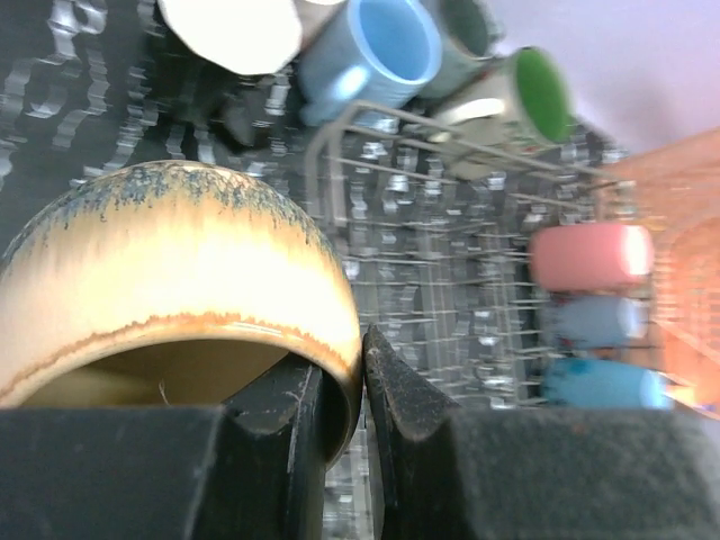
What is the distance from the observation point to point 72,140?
29.7 centimetres

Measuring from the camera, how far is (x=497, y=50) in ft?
1.939

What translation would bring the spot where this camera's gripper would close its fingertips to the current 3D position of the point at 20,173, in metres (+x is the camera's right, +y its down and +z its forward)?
(-0.210, -0.082, 0.129)

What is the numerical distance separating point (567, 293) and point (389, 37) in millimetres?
353

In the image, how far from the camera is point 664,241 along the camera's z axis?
57.1 centimetres

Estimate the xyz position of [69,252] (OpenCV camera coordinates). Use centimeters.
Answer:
(-6.0, -0.4, 9.2)

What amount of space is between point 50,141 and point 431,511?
342mm

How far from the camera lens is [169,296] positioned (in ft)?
0.286

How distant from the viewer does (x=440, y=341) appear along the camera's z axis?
0.450 meters

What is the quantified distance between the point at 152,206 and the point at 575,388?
1.680 feet

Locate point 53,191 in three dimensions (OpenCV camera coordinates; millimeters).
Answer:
(-196, -53, 287)

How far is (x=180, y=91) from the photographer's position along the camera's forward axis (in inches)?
10.95

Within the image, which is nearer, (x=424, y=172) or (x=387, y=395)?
(x=387, y=395)

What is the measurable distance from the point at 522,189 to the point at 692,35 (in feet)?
0.959

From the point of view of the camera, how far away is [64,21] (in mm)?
305

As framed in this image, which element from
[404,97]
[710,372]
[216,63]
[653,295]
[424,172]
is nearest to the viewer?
[216,63]

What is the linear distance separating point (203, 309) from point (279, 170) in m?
0.310

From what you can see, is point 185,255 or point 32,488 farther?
point 185,255

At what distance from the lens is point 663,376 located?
0.521 meters

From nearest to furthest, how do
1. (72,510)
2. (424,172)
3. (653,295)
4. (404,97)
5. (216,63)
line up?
(72,510) → (216,63) → (404,97) → (424,172) → (653,295)

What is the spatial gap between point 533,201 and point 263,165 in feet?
1.234

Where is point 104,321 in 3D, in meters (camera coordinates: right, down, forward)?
(-0.047, 0.009, 0.083)

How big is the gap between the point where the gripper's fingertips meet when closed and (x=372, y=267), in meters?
0.271

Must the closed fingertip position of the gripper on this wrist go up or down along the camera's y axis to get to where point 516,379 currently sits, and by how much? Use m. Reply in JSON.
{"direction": "down", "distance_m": 0.104}

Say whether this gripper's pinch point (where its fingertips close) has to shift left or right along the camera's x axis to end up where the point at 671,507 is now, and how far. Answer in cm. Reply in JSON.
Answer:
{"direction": "right", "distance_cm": 2.3}

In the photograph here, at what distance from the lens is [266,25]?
10.44 inches

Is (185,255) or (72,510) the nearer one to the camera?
(72,510)
